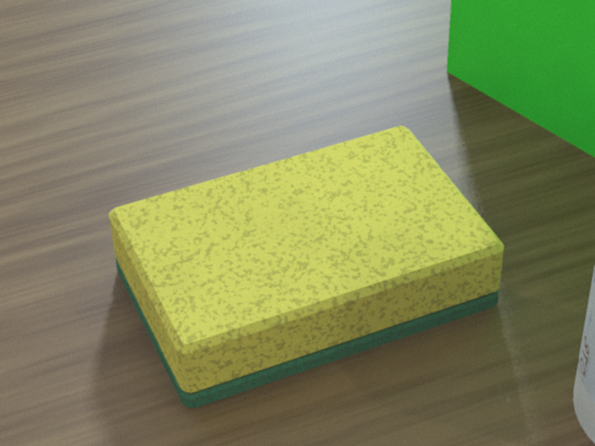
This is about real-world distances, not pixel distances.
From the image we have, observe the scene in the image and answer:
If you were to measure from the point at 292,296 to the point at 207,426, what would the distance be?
46mm

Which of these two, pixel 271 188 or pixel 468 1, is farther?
pixel 468 1

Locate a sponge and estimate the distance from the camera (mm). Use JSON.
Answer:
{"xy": [302, 263], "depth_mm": 414}

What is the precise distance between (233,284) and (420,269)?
0.185ft

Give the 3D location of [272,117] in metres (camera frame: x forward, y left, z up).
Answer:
(0.513, 0.009, 0.040)

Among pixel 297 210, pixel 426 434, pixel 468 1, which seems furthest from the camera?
pixel 468 1

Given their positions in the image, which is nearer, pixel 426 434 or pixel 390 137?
pixel 426 434

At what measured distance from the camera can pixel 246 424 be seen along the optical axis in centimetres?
40.2

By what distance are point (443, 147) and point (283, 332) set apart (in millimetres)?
128

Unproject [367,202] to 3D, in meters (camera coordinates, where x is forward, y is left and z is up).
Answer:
(0.435, -0.022, 0.007)

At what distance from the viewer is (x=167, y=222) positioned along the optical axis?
42.9 centimetres

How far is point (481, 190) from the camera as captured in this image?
0.479 metres

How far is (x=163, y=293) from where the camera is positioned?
1.330 feet

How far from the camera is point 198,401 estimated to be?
0.404 meters

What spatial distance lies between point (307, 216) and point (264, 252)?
2.1cm

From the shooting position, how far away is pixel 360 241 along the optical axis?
42.1cm

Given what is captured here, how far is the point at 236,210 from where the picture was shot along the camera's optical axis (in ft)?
1.420

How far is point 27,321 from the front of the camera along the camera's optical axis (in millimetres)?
435
